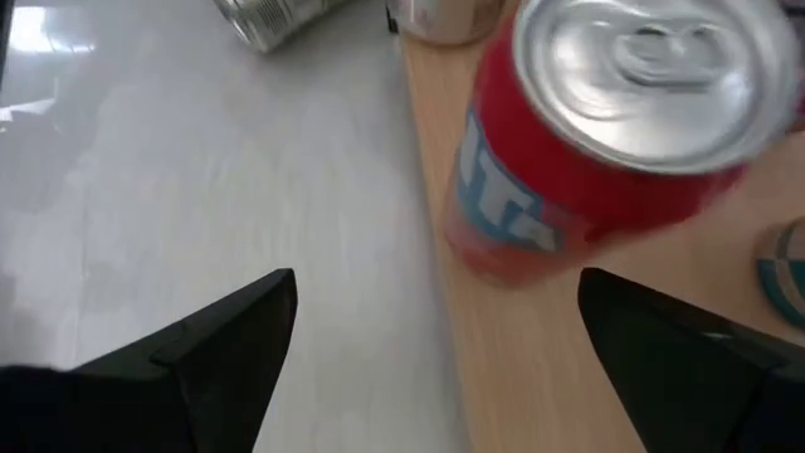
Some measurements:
- Camera stays still; the silver Diet Coke can at <267, 19> moves. Right or left to be horizontally centred?
[A] left [B] right
- B
- To bring the silver Diet Coke can at <267, 19> to the red canned beverage at <635, 92>, should the robot move it toward the left or the right side of the image?
[A] right [B] left
- A
- Moving the gripper 30 cm ahead, are its fingertips carried past the silver Diet Coke can at <267, 19>?
[A] No [B] Yes
- B
- Considering only the image's vertical axis, to reach the silver Diet Coke can at <267, 19>, which way does the red canned beverage at <635, 92> need to move?
[A] up [B] down
- A
- If the red canned beverage at <635, 92> were pushed to the silver Diet Coke can at <267, 19>, would it move closer to the viewer or farther from the viewer?
[A] closer [B] farther
- B
